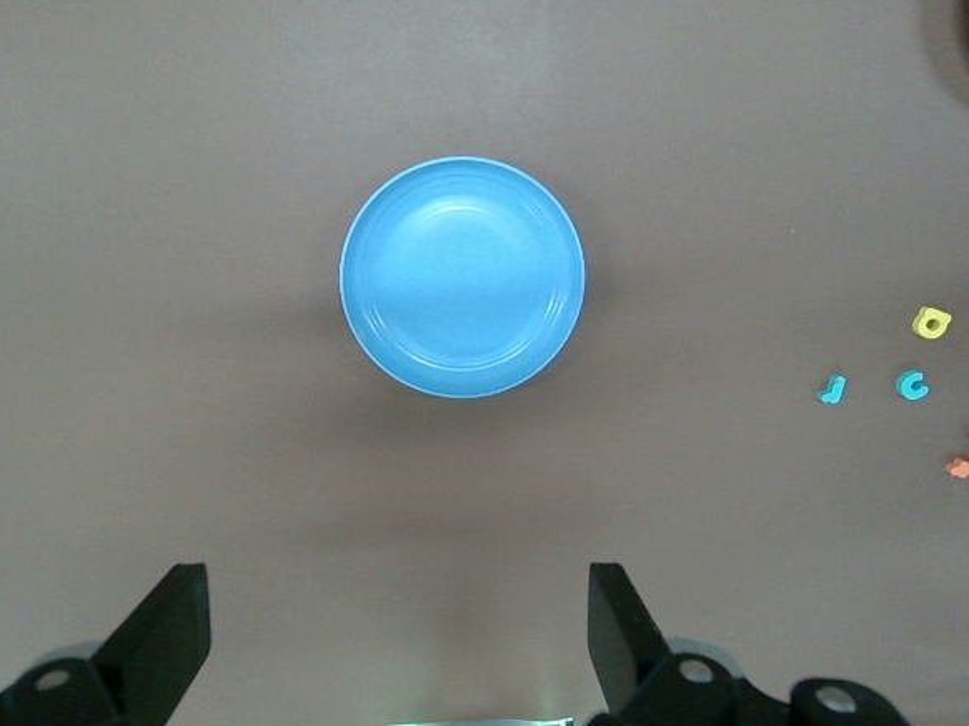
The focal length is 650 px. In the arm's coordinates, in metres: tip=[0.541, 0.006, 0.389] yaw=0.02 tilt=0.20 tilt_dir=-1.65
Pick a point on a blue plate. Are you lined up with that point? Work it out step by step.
Blue plate: pixel (463, 258)
Spot straight below the gripper: (437, 275)
Error right in the image ≈ 0.022 m
Error up in the image ≈ 0.014 m
Image right, in the arm's axes = (cos(yaw), sin(yaw)) = (cos(0.02), sin(0.02)) = (1.000, 0.020)
Image up, in the arm's axes = (-sin(yaw), cos(yaw)) = (-0.020, 1.000)
Move = error right × image right + error up × image up = 0.022 × (1.000, 0.020) + 0.014 × (-0.020, 1.000) = (0.022, 0.014) m
New position = tip + move = (0.541, 0.006) + (0.022, 0.014) = (0.563, 0.020) m
Length of the move = √(0.022² + 0.014²) = 0.026 m
Lined up (within 0.02 m)? 0.026 ≥ 0.02, so no
